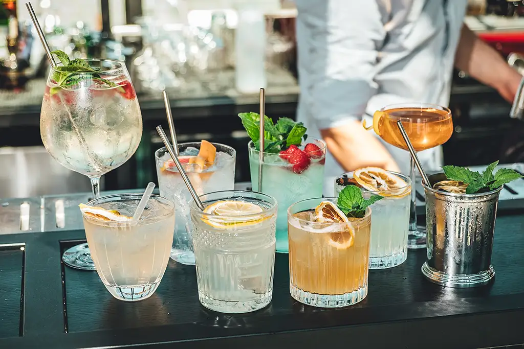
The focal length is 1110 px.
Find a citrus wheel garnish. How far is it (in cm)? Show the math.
Location: (233, 214)
Endpoints: (202, 217), (268, 216)
Apparent size = √((268 − 202)² + (217 − 216)²) = 66 px
True size ≈ 6.4 cm
Distance from the camera = focal length × true size / apparent size = 1110 × 6.4 / 66 = 107.6 cm
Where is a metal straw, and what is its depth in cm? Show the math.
Location: (261, 137)
Endpoints: (259, 191), (262, 88)
Apparent size = √((262 − 259)² + (191 − 88)²) = 103 px
True size ≈ 10.9 cm
Distance from the camera = focal length × true size / apparent size = 1110 × 10.9 / 103 = 117.5 cm
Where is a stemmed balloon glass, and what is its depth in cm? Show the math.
Location: (90, 124)
Endpoints: (85, 268), (91, 60)
Apparent size = √((91 − 85)² + (268 − 60)²) = 208 px
True size ≈ 22.4 cm
Distance from the camera = focal length × true size / apparent size = 1110 × 22.4 / 208 = 119.5 cm
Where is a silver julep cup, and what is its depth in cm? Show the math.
Location: (459, 236)
Endpoints: (442, 173), (460, 287)
Apparent size = √((460 − 442)² + (287 − 173)²) = 115 px
True size ≈ 11.8 cm
Distance from the camera = focal length × true size / apparent size = 1110 × 11.8 / 115 = 113.9 cm
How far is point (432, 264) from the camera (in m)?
1.150
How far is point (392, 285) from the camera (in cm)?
114.2
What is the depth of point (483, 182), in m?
1.123
